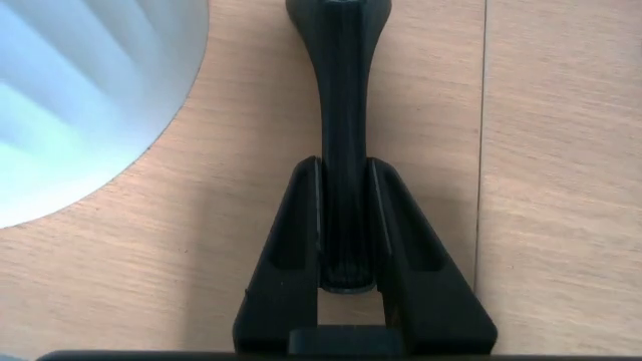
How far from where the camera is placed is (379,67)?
14.8 centimetres

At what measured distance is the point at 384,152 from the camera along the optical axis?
135 mm

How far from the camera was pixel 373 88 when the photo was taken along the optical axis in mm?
144
